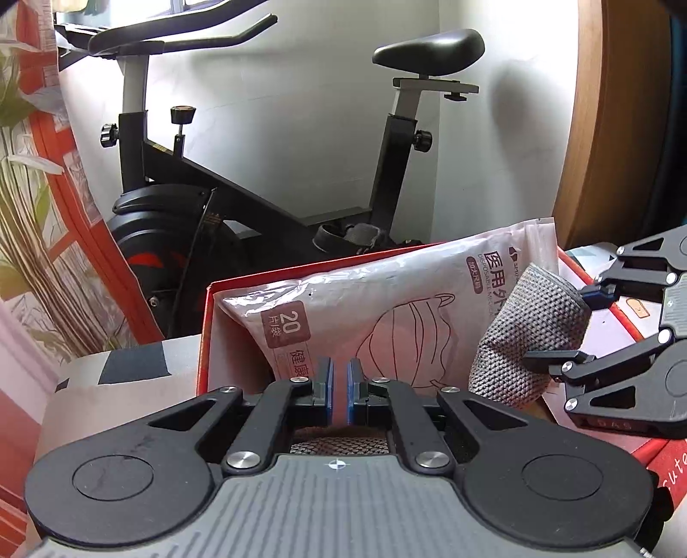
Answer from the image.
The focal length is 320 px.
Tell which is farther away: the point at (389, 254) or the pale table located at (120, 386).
pale table located at (120, 386)

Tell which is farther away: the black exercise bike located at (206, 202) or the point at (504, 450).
black exercise bike located at (206, 202)

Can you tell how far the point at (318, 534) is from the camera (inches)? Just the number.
1.6

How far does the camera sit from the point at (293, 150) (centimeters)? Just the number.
89.4

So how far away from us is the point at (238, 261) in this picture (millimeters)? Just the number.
755

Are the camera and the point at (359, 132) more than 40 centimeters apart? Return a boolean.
True

